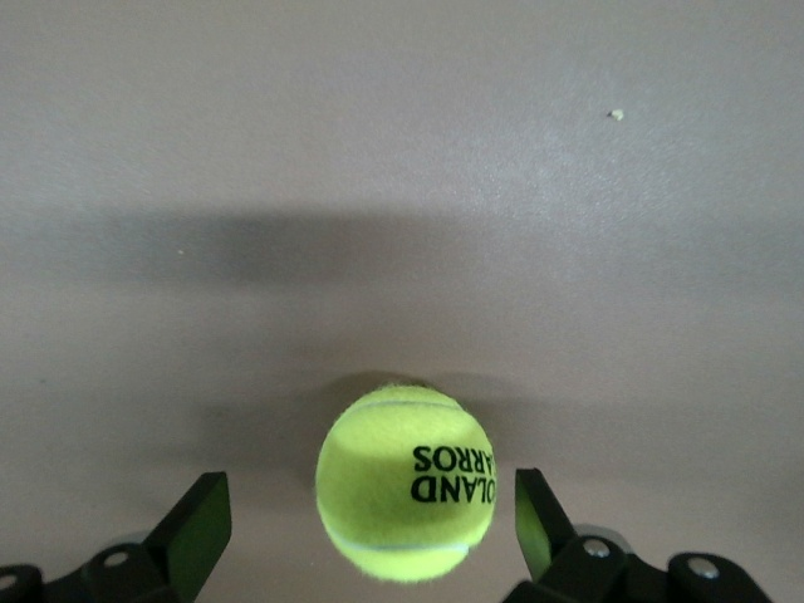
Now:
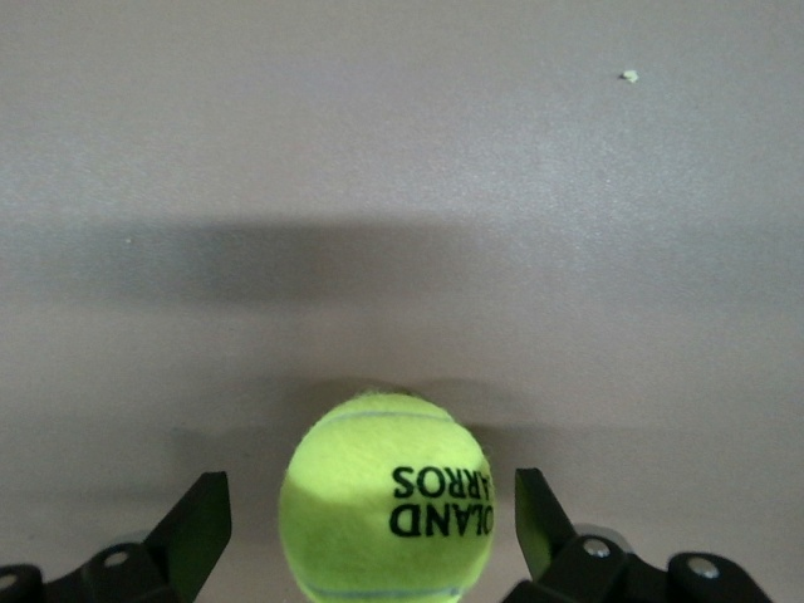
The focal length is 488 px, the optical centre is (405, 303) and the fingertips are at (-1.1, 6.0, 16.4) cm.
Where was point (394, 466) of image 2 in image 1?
[414, 445]
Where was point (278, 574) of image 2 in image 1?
[308, 541]
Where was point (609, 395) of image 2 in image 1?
[598, 387]
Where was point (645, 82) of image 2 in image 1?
[630, 120]
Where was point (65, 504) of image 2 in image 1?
[106, 468]
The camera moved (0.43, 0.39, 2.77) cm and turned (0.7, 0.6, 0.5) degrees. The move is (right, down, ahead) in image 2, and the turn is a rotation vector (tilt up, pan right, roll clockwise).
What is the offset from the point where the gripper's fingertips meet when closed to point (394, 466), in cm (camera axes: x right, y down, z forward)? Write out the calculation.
Same point in image 1: (414, 445)
Lens distortion: small
Corrected for the turn = (414, 445) rotated by (-0.7, -0.6, -0.5) degrees = (410, 451)
Disparity in x = 410 - 394 = 16 px
Pixels from centre = 410 - 405 = 5 px
Depth = (focal length · move right - pixels from centre · move ahead) / disparity = (488 · 0.43 - 5 · 2.77) / 16 = (209.84 - 13.85) / 16 = 195.99 / 16 = 12.2 cm
Right of the camera = (x - centre x) · depth / focal length = (394 - 405) · 12.2 / 488 = -0.3 cm
Down from the camera = (y - centre y) · depth / focal length = (466 - 303) · 12.2 / 488 = 4.1 cm
From the fingertips = (right, down, depth) - fingertips = (-0.3, 4.1, 12.2) - (-1.1, 6.0, 16.4) = (0.8, -1.9, -4.2) cm
Between the fingers? no
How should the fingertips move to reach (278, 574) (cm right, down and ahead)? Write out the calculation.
Same point in image 1: (308, 541)
Lens distortion: small
Corrected for the turn = (308, 541) rotated by (-0.7, -0.6, -0.5) degrees = (304, 550)
Disparity in x = 304 - 278 = 26 px
Pixels from centre = 304 - 405 = -101 px
Depth = (focal length · move right - pixels from centre · move ahead) / disparity = (488 · 0.43 - (-101) · 2.77) / 26 = (209.84 - (-279.77)) / 26 = 489.61 / 26 = 18.8 cm
Right of the camera ≈ -4.9 cm
Down from the camera ≈ 10.6 cm
From the fingertips = (right, down, depth) - fingertips = (-4.9, 10.6, 18.8) - (-1.1, 6.0, 16.4) = (-3.8, 4.6, 2.4) cm
Between the fingers? no
